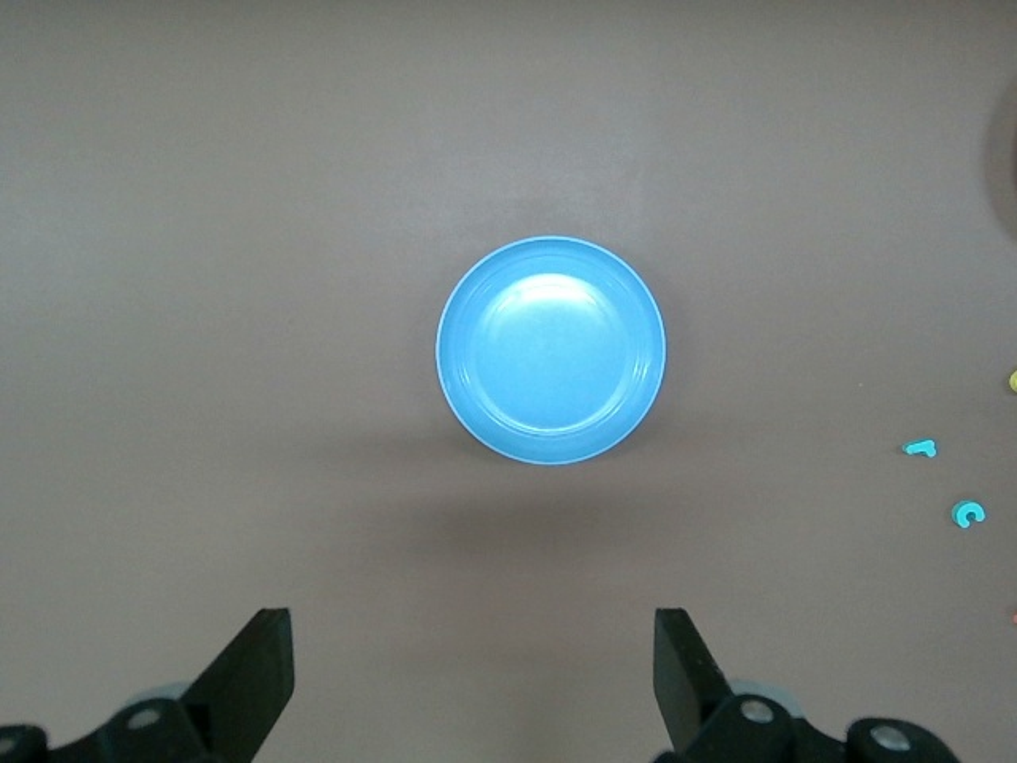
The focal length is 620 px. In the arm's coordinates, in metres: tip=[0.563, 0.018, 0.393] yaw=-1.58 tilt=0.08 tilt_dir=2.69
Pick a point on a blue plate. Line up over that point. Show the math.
Blue plate: pixel (549, 350)
Where the gripper would land: (518, 385)
Gap right in the image ≈ 0.028 m
Gap up in the image ≈ 0.031 m
Image right, in the arm's axes = (cos(yaw), sin(yaw)) = (cos(-1.58), sin(-1.58)) = (-0.009, -1.000)
Image up, in the arm's axes = (-sin(yaw), cos(yaw)) = (1.000, -0.009)
Move = gap right * image right + gap up * image up = 0.028 * (-0.009, -1.000) + 0.031 * (1.000, -0.009) = (0.031, -0.028) m
Target = tip + move = (0.563, 0.018) + (0.031, -0.028) = (0.594, -0.010) m
Distance to move = sqrt(0.031^2 + (-0.028)^2) = 0.042 m
Already lined up (within 0.02 m)? 0.042 >= 0.02, so no
